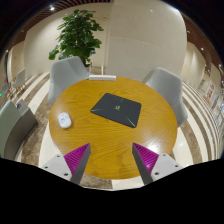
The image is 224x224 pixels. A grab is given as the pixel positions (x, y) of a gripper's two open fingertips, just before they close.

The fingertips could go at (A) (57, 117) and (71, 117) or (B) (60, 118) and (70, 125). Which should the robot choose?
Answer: A

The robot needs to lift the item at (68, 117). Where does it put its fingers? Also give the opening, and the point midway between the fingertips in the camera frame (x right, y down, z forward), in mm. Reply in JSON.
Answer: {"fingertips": [[57, 124], [72, 118]], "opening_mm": 80, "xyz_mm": [-228, 46, 378]}

